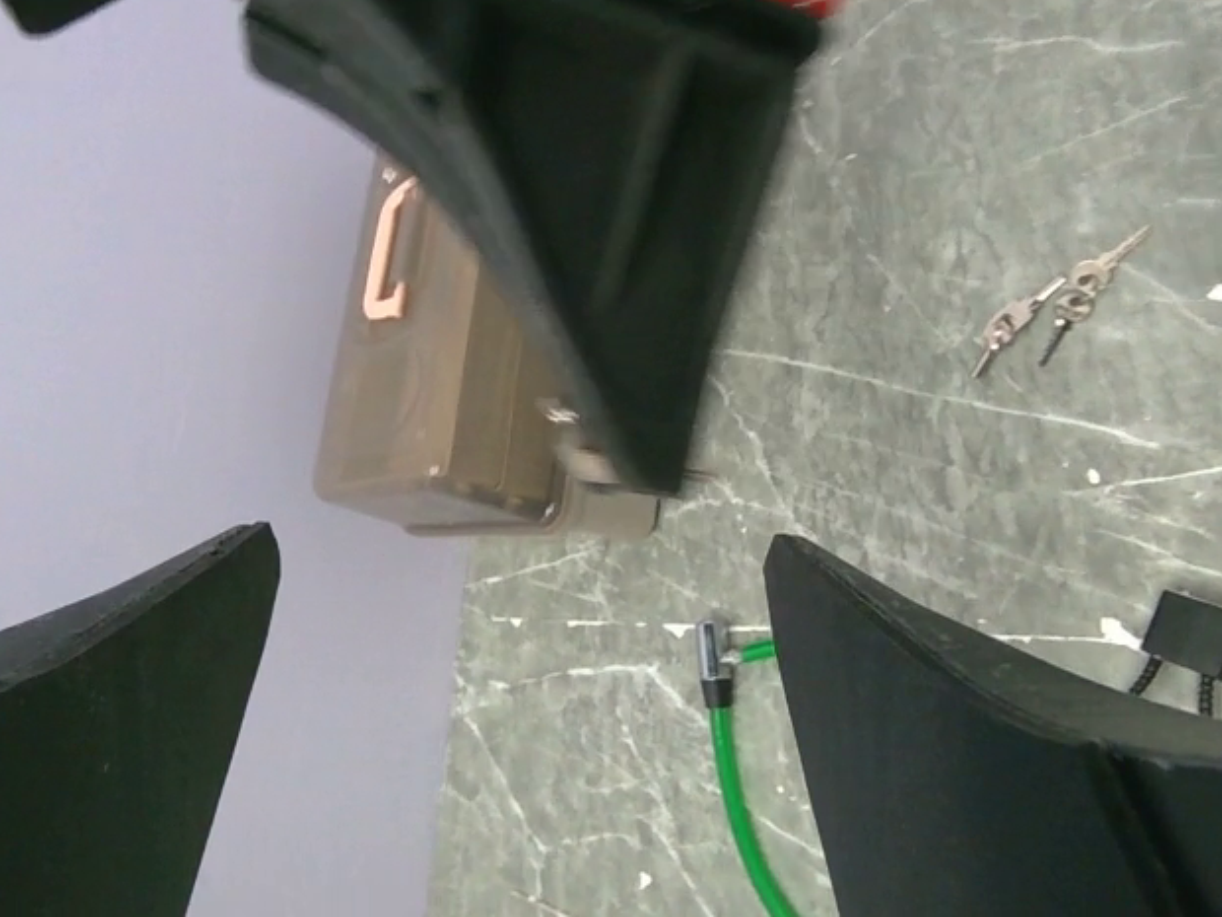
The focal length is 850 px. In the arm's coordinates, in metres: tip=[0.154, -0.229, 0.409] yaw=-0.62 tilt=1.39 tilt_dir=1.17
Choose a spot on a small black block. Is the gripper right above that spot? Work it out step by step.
Small black block: pixel (1193, 635)
Where the gripper would land: (1199, 715)
Gap right in the picture: about 0.010 m
Gap up in the picture: about 0.033 m
Picture right, in the arm's axes = (cos(yaw), sin(yaw)) = (cos(-0.62), sin(-0.62)) = (0.814, -0.581)
Picture up, in the arm's axes = (-sin(yaw), cos(yaw)) = (0.581, 0.814)
Move = gap right * picture right + gap up * picture up = 0.010 * (0.814, -0.581) + 0.033 * (0.581, 0.814) = (0.027, 0.021) m
Target = tip + move = (0.154, -0.229) + (0.027, 0.021) = (0.181, -0.208) m
Distance to move = sqrt(0.027^2 + 0.021^2) = 0.034 m
Lined up (within 0.02 m)? 0.034 >= 0.02, so no
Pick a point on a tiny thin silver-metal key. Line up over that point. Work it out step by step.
Tiny thin silver-metal key: pixel (1077, 300)
Where the gripper would land: (1199, 715)
Gap right in the picture: about -0.003 m
Gap up in the picture: about 0.221 m
Picture right, in the arm's axes = (cos(yaw), sin(yaw)) = (cos(-0.62), sin(-0.62)) = (0.814, -0.581)
Picture up, in the arm's axes = (-sin(yaw), cos(yaw)) = (0.581, 0.814)
Move = gap right * picture right + gap up * picture up = -0.003 * (0.814, -0.581) + 0.221 * (0.581, 0.814) = (0.126, 0.182) m
Target = tip + move = (0.154, -0.229) + (0.126, 0.182) = (0.280, -0.047) m
Distance to move = sqrt(0.126^2 + 0.182^2) = 0.221 m
Lined up to begin with (within 0.02 m)? 0.221 >= 0.02, so no
